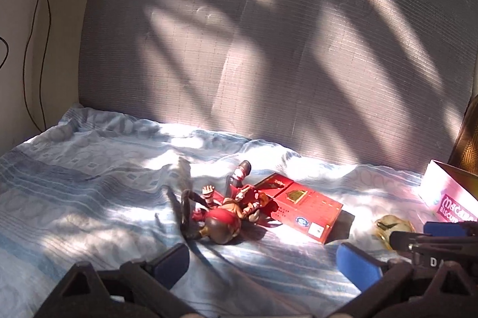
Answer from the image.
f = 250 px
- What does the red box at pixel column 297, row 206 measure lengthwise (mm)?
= 86
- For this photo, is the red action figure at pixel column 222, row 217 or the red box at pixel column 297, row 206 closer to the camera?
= red action figure
